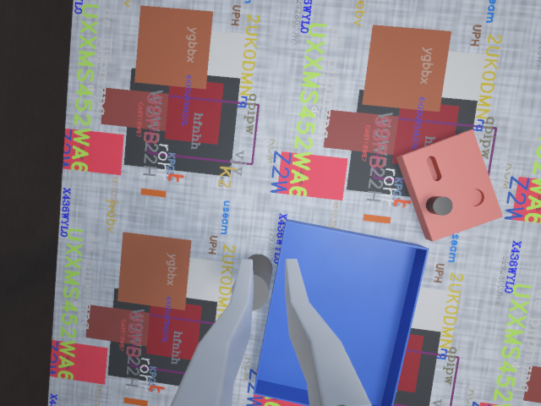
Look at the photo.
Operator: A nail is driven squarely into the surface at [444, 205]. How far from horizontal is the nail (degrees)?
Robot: 90 deg
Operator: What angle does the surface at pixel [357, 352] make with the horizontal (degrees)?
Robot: 0 deg
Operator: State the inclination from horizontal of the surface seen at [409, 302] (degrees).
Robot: 89 deg
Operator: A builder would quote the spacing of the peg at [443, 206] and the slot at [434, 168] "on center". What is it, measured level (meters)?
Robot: 0.037m
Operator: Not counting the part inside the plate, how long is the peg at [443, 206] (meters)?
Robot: 0.014m
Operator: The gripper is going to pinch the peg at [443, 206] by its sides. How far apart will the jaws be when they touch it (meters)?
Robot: 0.018m
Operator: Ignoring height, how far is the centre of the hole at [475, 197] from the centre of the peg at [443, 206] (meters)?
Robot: 0.039m
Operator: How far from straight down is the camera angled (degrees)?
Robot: 5 deg
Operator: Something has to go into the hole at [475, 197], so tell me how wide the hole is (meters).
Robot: 0.018m
